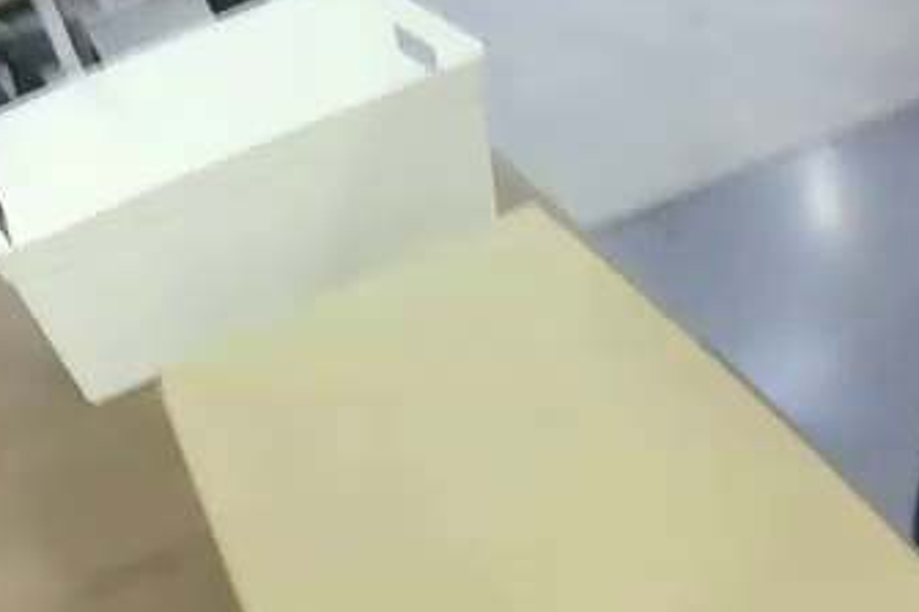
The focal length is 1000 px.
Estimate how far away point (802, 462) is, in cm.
35.1
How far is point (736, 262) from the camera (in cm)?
215.4
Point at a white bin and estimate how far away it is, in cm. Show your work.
Pixel: (270, 155)
Endpoints: (7, 277), (482, 55)
Size in pixels = sqrt((482 - 7)**2 + (277 - 55)**2) = 524 px
Actual size ~ 33.6 cm
Depth = focal length * actual size / size in pixels = 1000 * 33.6 / 524 = 64.1 cm
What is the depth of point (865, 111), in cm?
252.2
